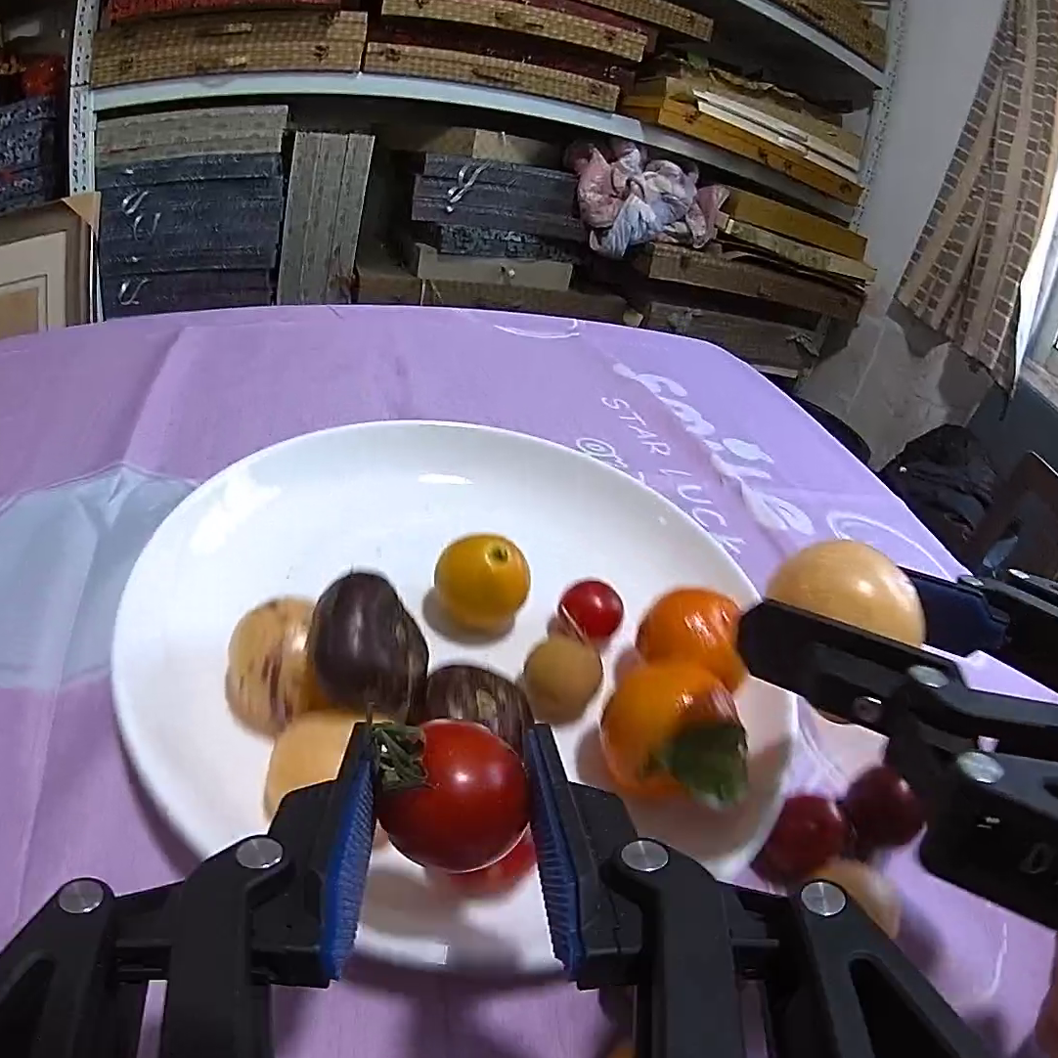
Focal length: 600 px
- Give the pixel coordinates of a white plate.
- x=353, y=478
- Point to a small red tomato, then give the depth in cm.
- x=589, y=609, 23 centimetres
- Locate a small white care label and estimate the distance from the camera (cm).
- I don't see a small white care label.
- At what distance from the camera does the dark purple fruit at x=370, y=644 appear? Reply in plain English.
- 17 centimetres from the camera.
